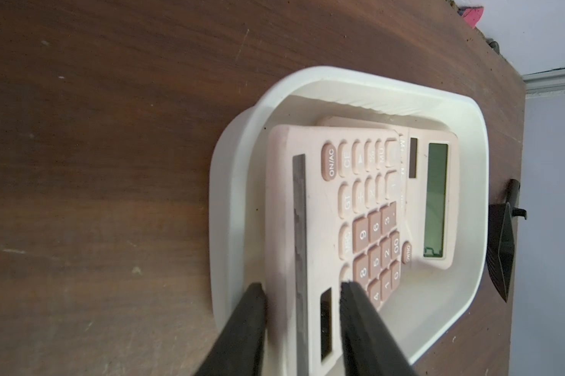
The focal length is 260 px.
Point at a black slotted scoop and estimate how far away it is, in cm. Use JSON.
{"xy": [501, 241], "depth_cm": 39.3}
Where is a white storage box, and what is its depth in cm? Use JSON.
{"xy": [241, 173], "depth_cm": 9.1}
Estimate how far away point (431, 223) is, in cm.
22.8
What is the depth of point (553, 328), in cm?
50.1
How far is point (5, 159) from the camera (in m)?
0.101
